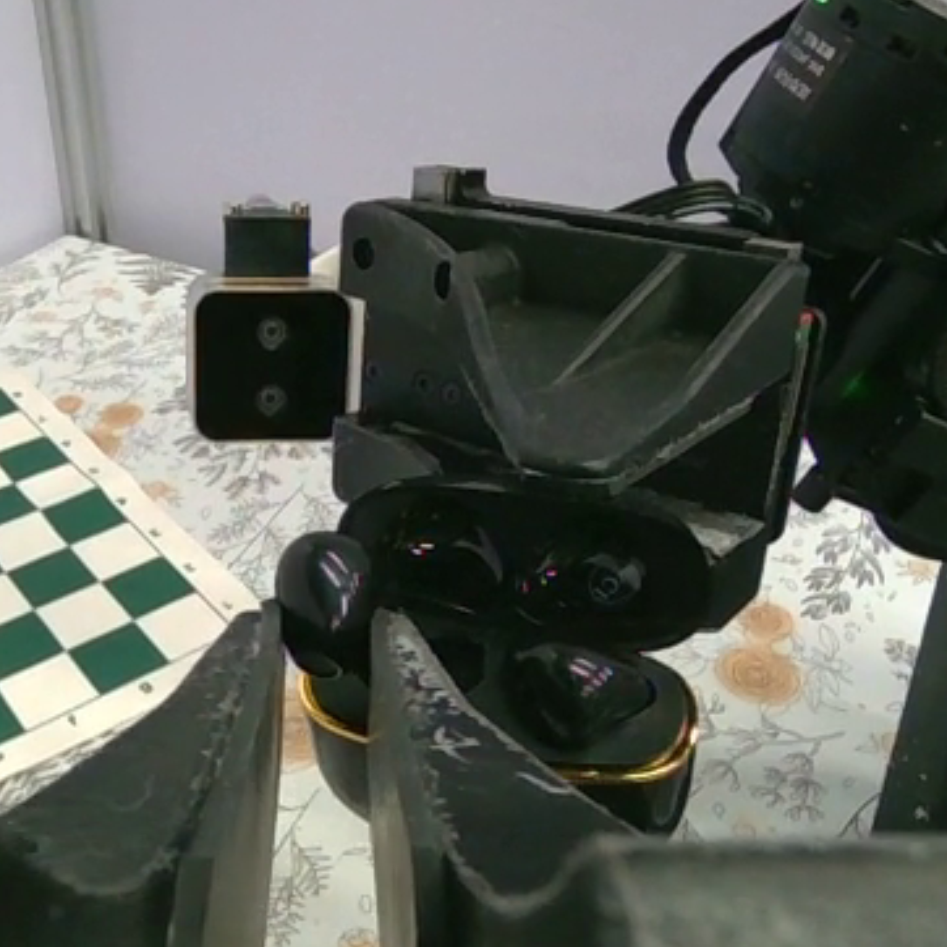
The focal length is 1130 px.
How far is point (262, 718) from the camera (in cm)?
10.9
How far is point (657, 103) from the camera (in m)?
0.69
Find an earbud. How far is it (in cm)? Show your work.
Location: (328, 592)
Endpoints: (278, 605), (378, 605)
Apparent span = 378 - 278 = 100 px
Actual span ≈ 1.2 cm
Depth = focal length * actual span / apparent span = 1130 * 1.2 / 100 = 13.6 cm
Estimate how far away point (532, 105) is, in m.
0.73
